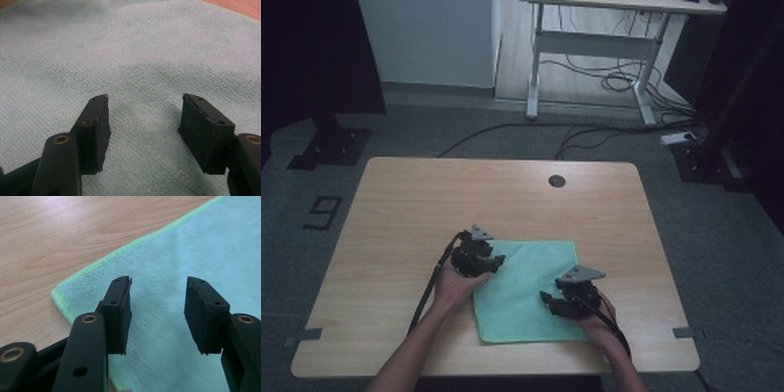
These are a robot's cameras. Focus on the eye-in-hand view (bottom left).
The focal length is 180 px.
Input: Give me the range from the camera to the cloth at <227, 249>. Roughly is fine.
Output: 153mm from the camera.
Input: Who's closer to the camera, the surface at <12, 215> or the surface at <119, 286>?
Output: Pretty sure it's the surface at <119, 286>.
Input: For the surface at <23, 331> and the surface at <250, 223>, whose distance to the camera is larger?
Output: The surface at <250, 223> lies farther out.
Input: Determine whether the surface at <45, 324> or the surface at <221, 217> is closer to the camera.
Output: It looks like the surface at <45, 324> is nearer.
Input: Find the distance between the surface at <179, 337> and the camera. Roughly is fine.
Output: That's 117mm.
Input: Find the distance between the surface at <12, 215> and the cloth at <227, 249>. Roughly is fine.
Output: My estimate is 191mm.
